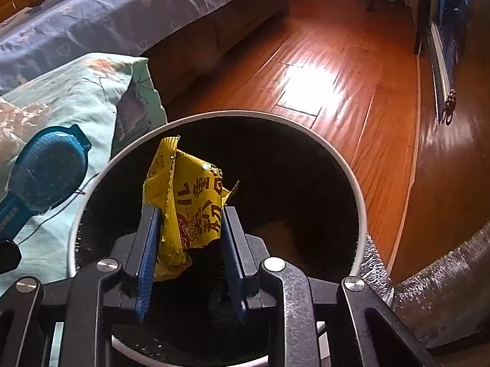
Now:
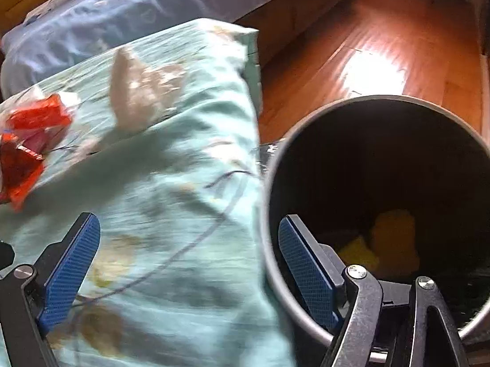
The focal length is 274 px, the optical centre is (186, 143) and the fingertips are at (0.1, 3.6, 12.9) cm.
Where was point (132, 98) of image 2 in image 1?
[0, 136]
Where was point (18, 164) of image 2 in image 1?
out of view
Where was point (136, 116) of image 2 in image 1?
[3, 150]
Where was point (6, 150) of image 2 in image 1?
out of view
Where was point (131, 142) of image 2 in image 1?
[0, 171]
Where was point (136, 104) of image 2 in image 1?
[3, 140]
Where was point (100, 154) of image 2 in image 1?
out of view
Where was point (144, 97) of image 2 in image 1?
[7, 134]
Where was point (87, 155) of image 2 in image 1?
out of view
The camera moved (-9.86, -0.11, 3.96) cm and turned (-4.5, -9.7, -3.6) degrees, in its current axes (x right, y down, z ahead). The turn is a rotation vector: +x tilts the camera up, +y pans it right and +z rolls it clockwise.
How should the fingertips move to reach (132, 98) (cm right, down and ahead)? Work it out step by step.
In image 1: (0, 136)
Lens distortion: too large to triangulate
Depth by eye ~ 20.6 cm
Right of the camera = (x - centre x) * depth / focal length = (132 - 186) * 20.6 / 274 = -4.1 cm
Down from the camera = (y - centre y) * depth / focal length = (98 - 143) * 20.6 / 274 = -3.4 cm
Offset = (right, down, depth) - fingertips = (-4.1, -3.4, 20.6) - (0.1, 3.6, 12.9) = (-4.2, -7.0, 7.7) cm
Would closing now pinch that exact spot? no
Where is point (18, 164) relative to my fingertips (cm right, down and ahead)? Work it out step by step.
In image 1: out of view, so can't triangulate
Depth by eye ~ 22.4 cm
Right of the camera ~ -16.0 cm
Down from the camera ~ 2.0 cm
Offset = (right, down, depth) - fingertips = (-16.0, 2.0, 22.4) - (0.1, 3.6, 12.9) = (-16.1, -1.6, 9.5) cm
Would closing now pinch that exact spot? no
